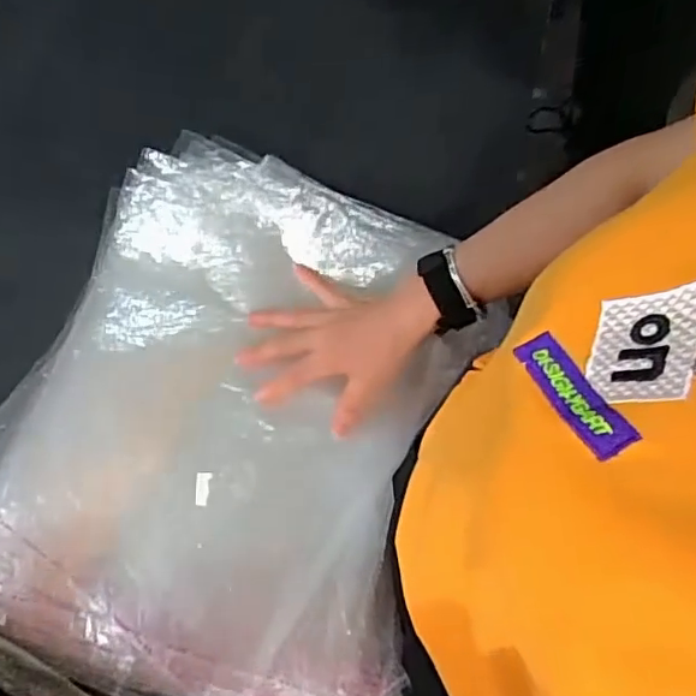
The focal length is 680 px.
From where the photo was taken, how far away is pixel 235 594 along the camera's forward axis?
0.499 metres

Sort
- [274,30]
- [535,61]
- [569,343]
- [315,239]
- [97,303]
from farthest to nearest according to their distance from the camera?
[535,61], [274,30], [315,239], [97,303], [569,343]

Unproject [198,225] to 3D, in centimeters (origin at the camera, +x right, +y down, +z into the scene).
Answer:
(-13.1, -10.7, 58.4)

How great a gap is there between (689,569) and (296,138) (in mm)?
832

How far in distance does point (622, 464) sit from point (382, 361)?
1.072 feet

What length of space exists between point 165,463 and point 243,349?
0.379 ft

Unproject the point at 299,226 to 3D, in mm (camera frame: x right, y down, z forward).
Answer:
(-44, -108, 601)

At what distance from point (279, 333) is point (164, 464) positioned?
0.144 metres

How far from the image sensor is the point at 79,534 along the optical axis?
495 millimetres

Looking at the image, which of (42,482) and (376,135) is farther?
(376,135)

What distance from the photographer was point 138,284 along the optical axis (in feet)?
1.846

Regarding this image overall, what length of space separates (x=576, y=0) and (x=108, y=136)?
61.7 centimetres

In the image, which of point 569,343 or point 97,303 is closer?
point 569,343

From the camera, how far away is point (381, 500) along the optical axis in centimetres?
51.1

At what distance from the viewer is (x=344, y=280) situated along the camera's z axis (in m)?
0.605

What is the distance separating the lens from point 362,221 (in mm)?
614

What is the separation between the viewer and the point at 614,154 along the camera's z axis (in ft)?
1.463

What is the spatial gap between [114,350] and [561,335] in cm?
39.1

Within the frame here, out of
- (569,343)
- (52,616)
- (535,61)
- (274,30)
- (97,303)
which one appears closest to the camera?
(569,343)

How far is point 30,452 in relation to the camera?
0.499 m

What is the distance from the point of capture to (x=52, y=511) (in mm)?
495

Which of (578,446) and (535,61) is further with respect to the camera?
(535,61)

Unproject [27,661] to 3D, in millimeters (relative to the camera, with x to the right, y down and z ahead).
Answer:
(-227, 221, 463)
